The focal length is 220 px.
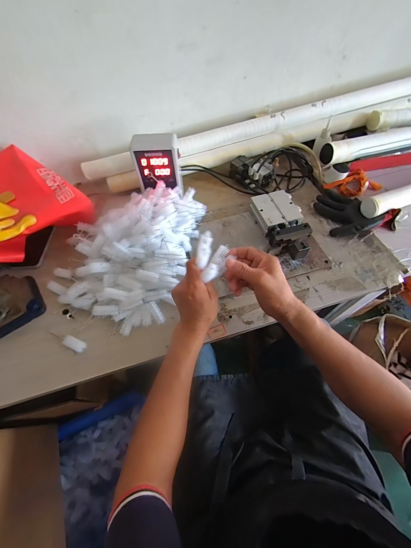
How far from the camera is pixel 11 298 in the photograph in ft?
1.62

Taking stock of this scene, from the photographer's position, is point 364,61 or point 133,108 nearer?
point 133,108

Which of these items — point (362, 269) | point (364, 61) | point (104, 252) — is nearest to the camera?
point (104, 252)

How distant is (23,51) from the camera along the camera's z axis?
509 millimetres

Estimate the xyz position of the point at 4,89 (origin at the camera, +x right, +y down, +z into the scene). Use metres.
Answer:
(-0.481, -0.441, 0.540)

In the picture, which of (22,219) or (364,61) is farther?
(364,61)

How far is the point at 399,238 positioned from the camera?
0.57 meters

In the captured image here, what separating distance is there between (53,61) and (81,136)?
0.16m

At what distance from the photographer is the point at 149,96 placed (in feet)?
2.03

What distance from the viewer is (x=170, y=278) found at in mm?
482

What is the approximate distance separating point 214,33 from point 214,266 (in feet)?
2.01

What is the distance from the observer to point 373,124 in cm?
70.8

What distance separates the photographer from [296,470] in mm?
406

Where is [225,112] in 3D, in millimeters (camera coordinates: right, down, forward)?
(63, -498, 696)

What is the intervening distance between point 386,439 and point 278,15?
36.01 inches

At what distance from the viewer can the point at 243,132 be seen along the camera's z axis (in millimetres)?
682

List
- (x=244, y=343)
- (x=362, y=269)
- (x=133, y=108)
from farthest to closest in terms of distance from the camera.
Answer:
(x=244, y=343), (x=133, y=108), (x=362, y=269)

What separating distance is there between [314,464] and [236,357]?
0.71 metres

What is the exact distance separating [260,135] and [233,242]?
37.8 cm

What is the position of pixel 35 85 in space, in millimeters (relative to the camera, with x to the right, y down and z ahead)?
(-417, -463, 553)

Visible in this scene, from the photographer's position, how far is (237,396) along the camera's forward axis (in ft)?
1.80

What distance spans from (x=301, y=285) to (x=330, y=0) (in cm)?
71.2

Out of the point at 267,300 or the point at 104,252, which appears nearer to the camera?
the point at 267,300
